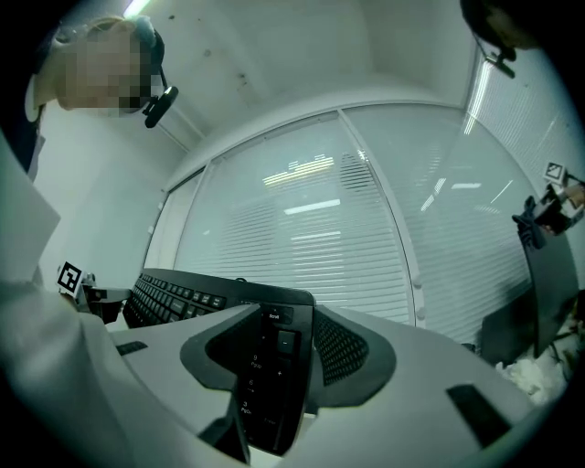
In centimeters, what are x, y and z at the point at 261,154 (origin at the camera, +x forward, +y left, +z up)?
(89.1, 20.5, 59.4)

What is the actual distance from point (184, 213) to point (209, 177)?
0.394 m

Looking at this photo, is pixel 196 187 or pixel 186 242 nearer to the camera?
pixel 186 242

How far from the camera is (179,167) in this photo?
5.076 feet

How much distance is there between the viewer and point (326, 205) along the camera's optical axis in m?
0.536

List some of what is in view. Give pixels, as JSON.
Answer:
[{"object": "keyboard", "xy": [270, 366]}]

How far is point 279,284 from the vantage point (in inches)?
18.78

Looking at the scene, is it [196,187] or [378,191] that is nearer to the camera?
[378,191]

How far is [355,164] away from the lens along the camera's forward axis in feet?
1.854

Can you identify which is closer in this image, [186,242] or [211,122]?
[186,242]

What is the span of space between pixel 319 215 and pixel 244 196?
457mm

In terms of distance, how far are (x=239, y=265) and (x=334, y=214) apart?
1.468 feet

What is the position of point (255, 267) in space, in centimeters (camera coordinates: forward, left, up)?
(54.0, 14.1, -12.3)

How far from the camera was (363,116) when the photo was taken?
671 millimetres

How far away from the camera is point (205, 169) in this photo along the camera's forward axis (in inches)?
42.93

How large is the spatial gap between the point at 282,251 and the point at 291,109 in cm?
130.9

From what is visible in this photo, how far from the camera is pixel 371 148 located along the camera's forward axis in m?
0.551

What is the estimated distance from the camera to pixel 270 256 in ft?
1.762
